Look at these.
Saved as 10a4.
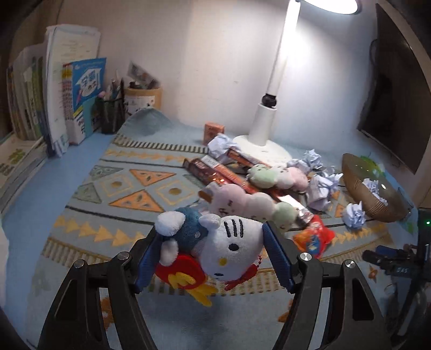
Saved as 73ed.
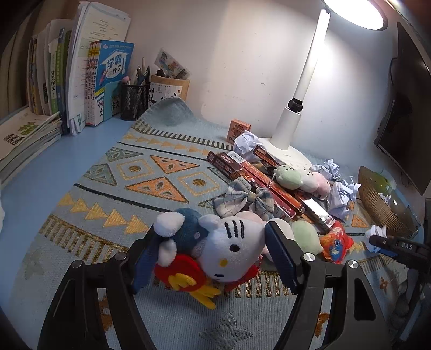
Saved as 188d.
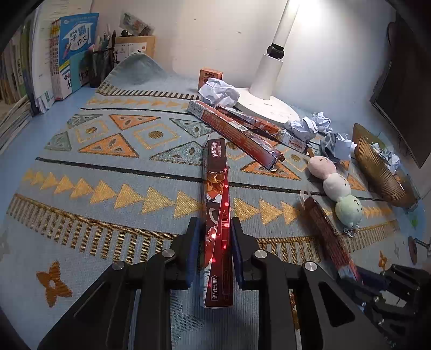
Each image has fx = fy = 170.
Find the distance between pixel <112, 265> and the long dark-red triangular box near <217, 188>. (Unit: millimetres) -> 95 mm
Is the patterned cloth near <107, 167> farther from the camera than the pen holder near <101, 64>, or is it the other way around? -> the pen holder
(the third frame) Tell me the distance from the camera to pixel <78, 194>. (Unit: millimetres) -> 120 mm
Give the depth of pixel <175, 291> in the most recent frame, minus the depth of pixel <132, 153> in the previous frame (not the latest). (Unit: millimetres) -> -165 mm
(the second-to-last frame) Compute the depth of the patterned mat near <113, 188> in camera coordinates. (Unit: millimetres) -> 189 mm
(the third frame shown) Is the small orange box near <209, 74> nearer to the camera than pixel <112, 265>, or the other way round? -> pixel <112, 265>
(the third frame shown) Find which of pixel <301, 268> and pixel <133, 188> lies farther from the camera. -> pixel <133, 188>
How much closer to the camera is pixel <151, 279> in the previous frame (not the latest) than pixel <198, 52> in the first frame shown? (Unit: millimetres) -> 207 mm
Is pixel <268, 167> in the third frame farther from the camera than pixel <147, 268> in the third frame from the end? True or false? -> true
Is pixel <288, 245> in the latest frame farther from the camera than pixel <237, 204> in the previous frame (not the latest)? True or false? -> false
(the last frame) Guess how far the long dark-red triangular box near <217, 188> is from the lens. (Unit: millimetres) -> 134 mm
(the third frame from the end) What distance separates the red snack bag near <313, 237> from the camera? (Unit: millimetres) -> 188 mm
